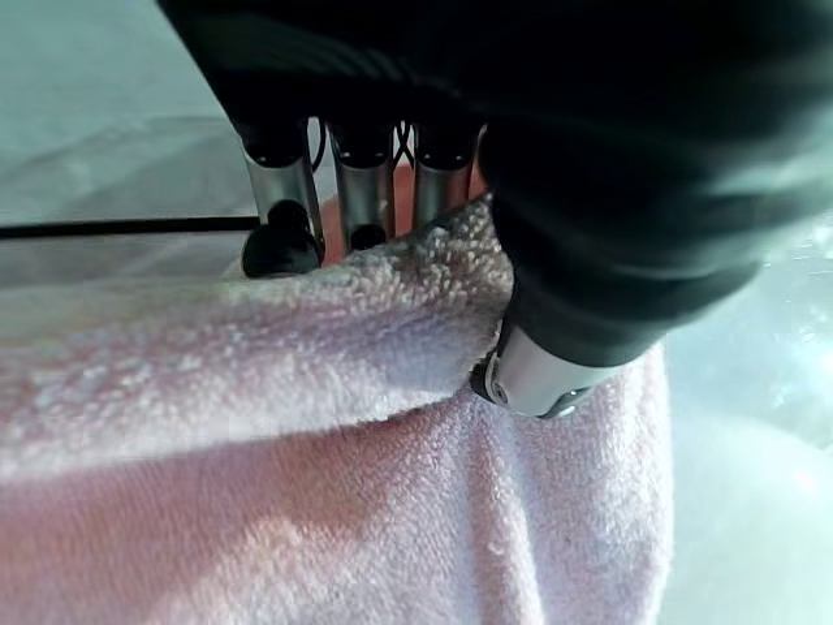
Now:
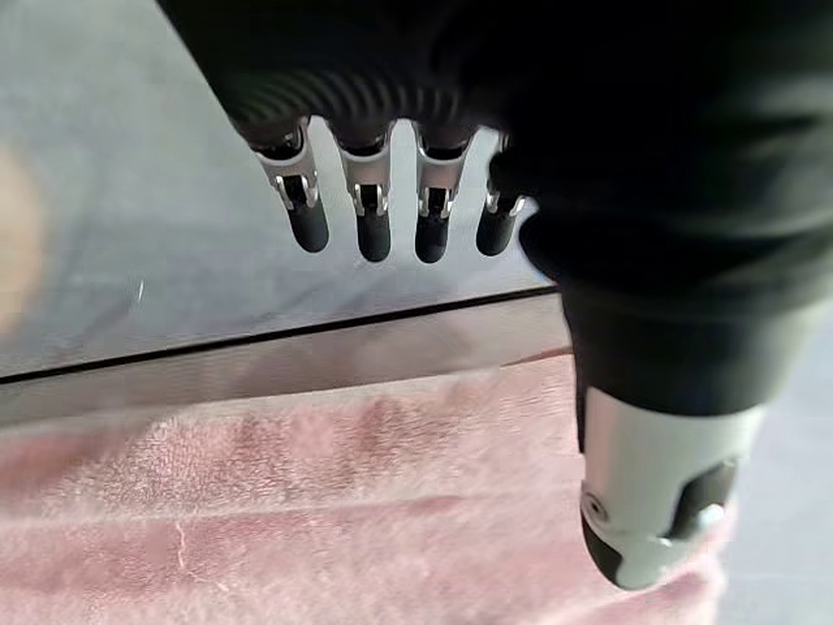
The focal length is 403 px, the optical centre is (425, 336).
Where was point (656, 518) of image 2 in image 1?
moved
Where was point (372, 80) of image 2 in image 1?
on the gripper
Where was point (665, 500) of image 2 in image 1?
moved
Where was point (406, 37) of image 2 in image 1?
on the gripper
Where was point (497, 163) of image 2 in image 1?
on the gripper
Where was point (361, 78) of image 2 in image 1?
on the gripper
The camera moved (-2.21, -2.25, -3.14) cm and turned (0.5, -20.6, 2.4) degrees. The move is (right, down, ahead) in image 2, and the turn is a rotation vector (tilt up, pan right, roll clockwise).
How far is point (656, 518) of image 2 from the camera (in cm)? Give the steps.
Match in image 1: it moved, so can't triangulate
Depth by eye ≈ 9.0 cm
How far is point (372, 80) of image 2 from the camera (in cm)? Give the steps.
Match in image 1: it moves with the camera, so can't triangulate
Depth by eye ≈ 6.6 cm
